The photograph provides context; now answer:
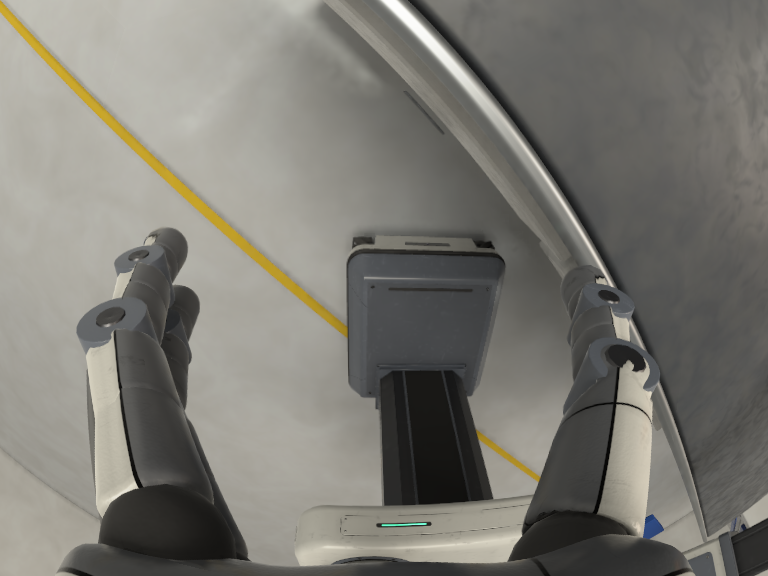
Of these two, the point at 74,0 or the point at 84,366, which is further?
the point at 84,366

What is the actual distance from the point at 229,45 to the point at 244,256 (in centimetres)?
72.4

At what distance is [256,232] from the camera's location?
1.259m

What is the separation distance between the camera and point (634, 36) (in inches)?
7.35

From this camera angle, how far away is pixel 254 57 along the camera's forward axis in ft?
3.183

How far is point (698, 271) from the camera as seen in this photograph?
281 mm

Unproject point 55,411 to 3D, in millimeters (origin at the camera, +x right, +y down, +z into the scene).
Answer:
(-2183, 821, 1797)

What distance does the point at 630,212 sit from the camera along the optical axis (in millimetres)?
254

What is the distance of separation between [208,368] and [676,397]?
1.674 metres

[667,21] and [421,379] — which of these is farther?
[421,379]

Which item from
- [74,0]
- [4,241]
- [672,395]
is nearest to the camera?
[672,395]

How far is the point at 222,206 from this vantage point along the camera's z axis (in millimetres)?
1207

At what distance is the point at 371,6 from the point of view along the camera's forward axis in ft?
0.595

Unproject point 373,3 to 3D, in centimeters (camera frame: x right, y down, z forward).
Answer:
(-0.6, -16.3, 17.9)

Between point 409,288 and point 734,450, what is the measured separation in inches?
36.13

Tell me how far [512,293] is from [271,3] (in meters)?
1.299

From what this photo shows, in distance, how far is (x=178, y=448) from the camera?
1.81 inches

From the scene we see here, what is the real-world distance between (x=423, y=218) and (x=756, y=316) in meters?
1.027

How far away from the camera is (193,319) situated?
122 mm

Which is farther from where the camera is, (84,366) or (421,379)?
(84,366)

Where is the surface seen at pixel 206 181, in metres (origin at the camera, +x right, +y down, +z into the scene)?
(-0.595, -0.357, 1.160)

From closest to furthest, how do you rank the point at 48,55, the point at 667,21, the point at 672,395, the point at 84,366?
the point at 667,21 → the point at 672,395 → the point at 48,55 → the point at 84,366

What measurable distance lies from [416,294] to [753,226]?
0.884 m
